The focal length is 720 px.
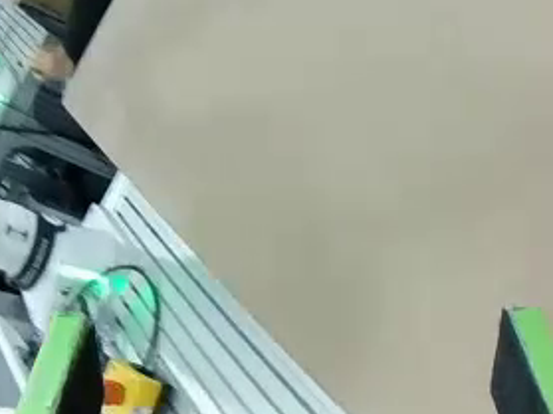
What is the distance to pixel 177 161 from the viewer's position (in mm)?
849

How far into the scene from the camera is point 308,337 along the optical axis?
59.0cm

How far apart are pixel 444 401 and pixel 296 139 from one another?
0.312 metres

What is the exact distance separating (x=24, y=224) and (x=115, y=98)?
0.243 meters

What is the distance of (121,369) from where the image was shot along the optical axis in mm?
927

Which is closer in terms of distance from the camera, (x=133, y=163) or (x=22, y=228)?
(x=133, y=163)

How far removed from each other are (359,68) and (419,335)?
0.885ft

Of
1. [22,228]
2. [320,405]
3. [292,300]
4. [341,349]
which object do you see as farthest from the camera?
[22,228]

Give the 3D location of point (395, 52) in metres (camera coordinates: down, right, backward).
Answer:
(-0.137, 0.107, -0.628)

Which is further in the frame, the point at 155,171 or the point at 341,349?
the point at 155,171

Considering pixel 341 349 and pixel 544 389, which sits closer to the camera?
pixel 544 389

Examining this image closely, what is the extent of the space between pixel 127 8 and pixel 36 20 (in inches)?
46.67

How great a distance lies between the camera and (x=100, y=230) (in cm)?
117.1

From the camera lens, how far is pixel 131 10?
1139 millimetres

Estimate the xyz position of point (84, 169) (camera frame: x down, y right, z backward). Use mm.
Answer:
(-128, -688, -2512)

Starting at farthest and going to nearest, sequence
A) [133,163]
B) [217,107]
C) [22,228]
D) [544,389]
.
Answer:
[22,228] > [133,163] > [217,107] > [544,389]

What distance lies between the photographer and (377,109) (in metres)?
0.621

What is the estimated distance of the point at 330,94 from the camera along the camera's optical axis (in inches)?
26.55

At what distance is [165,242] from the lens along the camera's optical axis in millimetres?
1073

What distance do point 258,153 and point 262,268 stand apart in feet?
0.424

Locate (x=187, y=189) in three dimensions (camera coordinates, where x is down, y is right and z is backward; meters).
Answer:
(-0.019, -0.101, -0.807)

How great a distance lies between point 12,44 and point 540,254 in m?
2.186

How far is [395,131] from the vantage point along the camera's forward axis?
596mm
